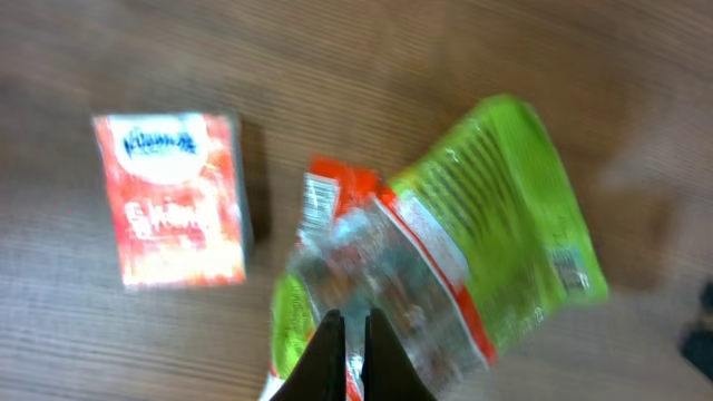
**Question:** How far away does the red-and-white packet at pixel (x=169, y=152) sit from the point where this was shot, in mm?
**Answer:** ~145 millimetres

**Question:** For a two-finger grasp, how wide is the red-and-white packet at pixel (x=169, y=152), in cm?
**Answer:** ~5.4 centimetres

